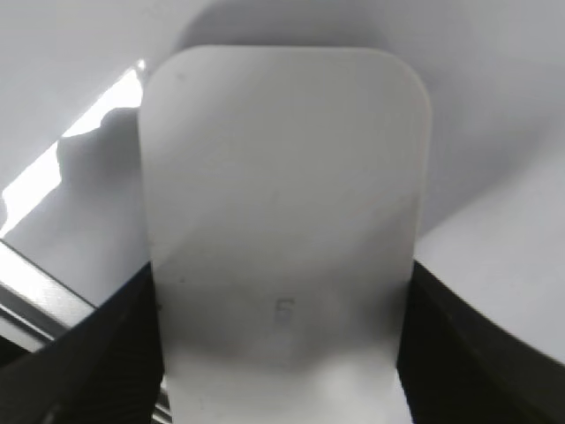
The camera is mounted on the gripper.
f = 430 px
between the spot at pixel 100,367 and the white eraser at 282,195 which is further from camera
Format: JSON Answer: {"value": "white eraser at 282,195"}
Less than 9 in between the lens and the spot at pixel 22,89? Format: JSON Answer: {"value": true}
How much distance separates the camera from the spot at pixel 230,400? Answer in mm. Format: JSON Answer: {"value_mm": 113}
